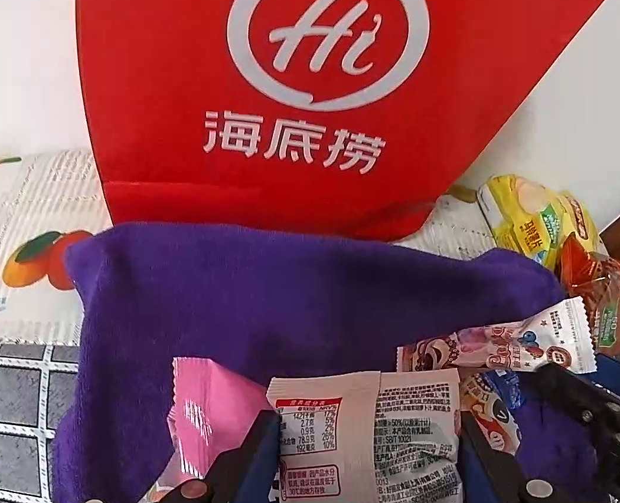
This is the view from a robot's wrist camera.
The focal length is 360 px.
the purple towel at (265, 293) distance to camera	21.4cm
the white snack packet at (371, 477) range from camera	8.8cm
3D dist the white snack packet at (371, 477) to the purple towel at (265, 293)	13.9cm
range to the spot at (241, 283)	20.9cm
